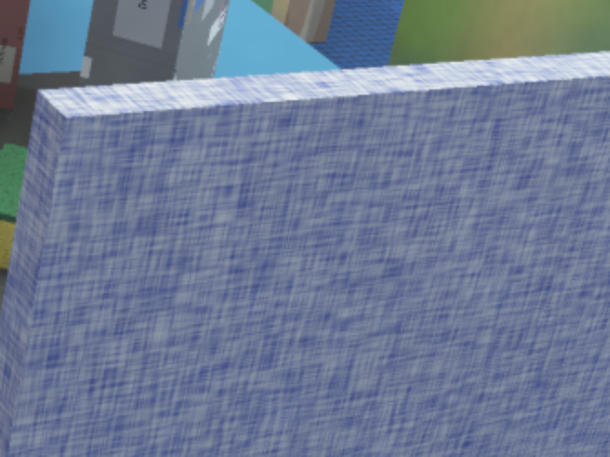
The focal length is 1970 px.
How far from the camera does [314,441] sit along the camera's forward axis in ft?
2.538

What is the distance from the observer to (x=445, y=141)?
2.395 feet

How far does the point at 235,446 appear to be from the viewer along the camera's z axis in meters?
0.750

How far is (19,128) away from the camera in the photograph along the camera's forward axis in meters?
1.364

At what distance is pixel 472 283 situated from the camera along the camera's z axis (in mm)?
779

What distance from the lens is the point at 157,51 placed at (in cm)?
122.8
